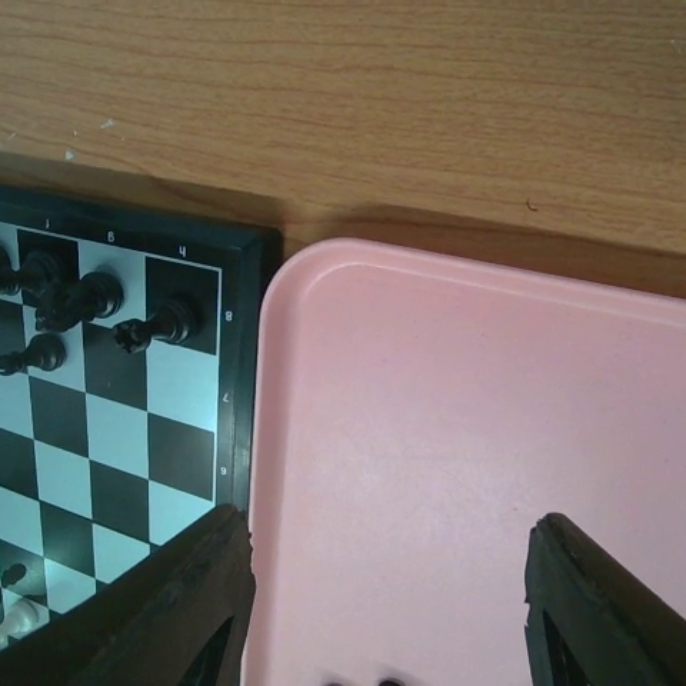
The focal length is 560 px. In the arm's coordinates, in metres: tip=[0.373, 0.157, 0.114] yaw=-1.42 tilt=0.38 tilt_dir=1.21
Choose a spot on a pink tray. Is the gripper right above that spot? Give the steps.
Pink tray: at (446, 400)
Spot straight below the gripper: (494, 370)
Offset right in the picture: about -0.015 m
Offset up in the picture: about -0.013 m
Picture right, in the arm's axes = (cos(yaw), sin(yaw)) = (cos(-1.42), sin(-1.42)) = (0.150, -0.989)
Picture up, in the arm's axes = (-sin(yaw), cos(yaw)) = (0.989, 0.150)
Move = offset right * picture right + offset up * picture up = -0.015 * (0.150, -0.989) + (-0.013) * (0.989, 0.150) = (-0.015, 0.013) m
Target = tip + move = (0.373, 0.157) + (-0.015, 0.013) = (0.358, 0.170) m
Length of the move = sqrt((-0.015)^2 + 0.013^2) = 0.01985 m
Lined up (within 0.02 m)? 0.01985 < 0.02, so yes
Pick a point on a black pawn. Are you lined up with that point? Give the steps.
Black pawn: at (46, 353)
Spot straight below the gripper: (494, 370)
Offset right in the picture: about -0.174 m
Offset up in the picture: about -0.006 m, ignoring height (the point only appears above the landing spot because of the viewpoint)
Picture right, in the arm's axes = (cos(yaw), sin(yaw)) = (cos(-1.42), sin(-1.42)) = (0.150, -0.989)
Picture up, in the arm's axes = (-sin(yaw), cos(yaw)) = (0.989, 0.150)
Move = offset right * picture right + offset up * picture up = -0.174 * (0.150, -0.989) + (-0.006) * (0.989, 0.150) = (-0.032, 0.171) m
Target = tip + move = (0.373, 0.157) + (-0.032, 0.171) = (0.341, 0.328) m
Length of the move = sqrt((-0.032)^2 + 0.171^2) = 0.174 m
Lined up (within 0.02 m)? 0.174 >= 0.02, so no
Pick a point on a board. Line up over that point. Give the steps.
Board: at (67, 470)
Spot straight below the gripper: (494, 370)
Offset right in the picture: about -0.183 m
Offset up in the picture: about -0.064 m
Picture right, in the arm's axes = (cos(yaw), sin(yaw)) = (cos(-1.42), sin(-1.42)) = (0.150, -0.989)
Picture up, in the arm's axes = (-sin(yaw), cos(yaw)) = (0.989, 0.150)
Move = offset right * picture right + offset up * picture up = -0.183 * (0.150, -0.989) + (-0.064) * (0.989, 0.150) = (-0.091, 0.171) m
Target = tip + move = (0.373, 0.157) + (-0.091, 0.171) = (0.282, 0.328) m
Length of the move = sqrt((-0.091)^2 + 0.171^2) = 0.194 m
Already lined up (within 0.02 m)? 0.194 >= 0.02, so no
